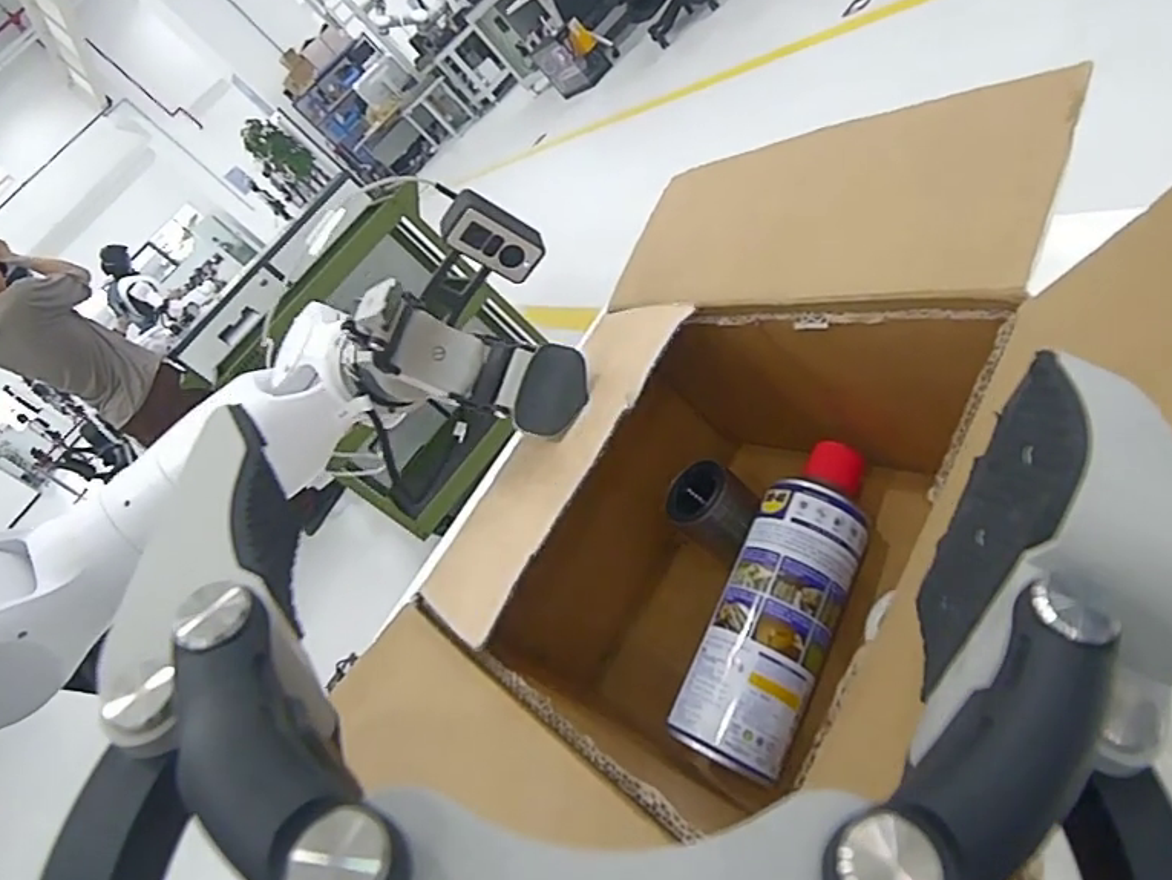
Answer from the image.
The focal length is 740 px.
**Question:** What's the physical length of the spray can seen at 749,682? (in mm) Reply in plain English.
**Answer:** From one end to the other, the spray can seen at 749,682 is roughly 192 mm.

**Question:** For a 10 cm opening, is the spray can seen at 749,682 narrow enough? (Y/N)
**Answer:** Y.

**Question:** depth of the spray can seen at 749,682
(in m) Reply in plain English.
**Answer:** The camera is separated from the spray can seen at 749,682 by 0.380 m.

